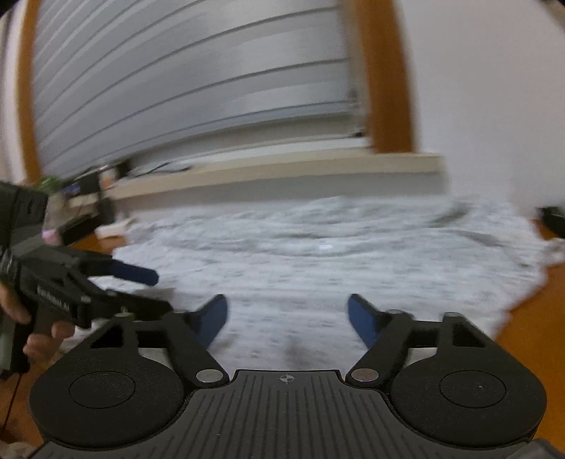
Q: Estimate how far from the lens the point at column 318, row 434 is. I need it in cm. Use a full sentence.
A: The point at column 318, row 434 appears at a camera distance of 4.0 centimetres.
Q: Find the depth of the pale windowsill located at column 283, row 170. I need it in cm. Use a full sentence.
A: From the lens, the pale windowsill located at column 283, row 170 is about 43.6 centimetres away.
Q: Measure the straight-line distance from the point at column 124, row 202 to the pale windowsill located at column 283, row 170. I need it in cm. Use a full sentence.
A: The distance of the point at column 124, row 202 from the pale windowsill located at column 283, row 170 is about 48.2 centimetres.
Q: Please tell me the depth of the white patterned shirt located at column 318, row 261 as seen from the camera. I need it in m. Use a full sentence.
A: In this image, the depth of the white patterned shirt located at column 318, row 261 is roughly 0.320 metres.
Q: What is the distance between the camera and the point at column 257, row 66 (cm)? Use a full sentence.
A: Relative to the camera, the point at column 257, row 66 sits at a depth of 46.7 centimetres.
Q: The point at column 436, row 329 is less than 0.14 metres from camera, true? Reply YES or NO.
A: YES.
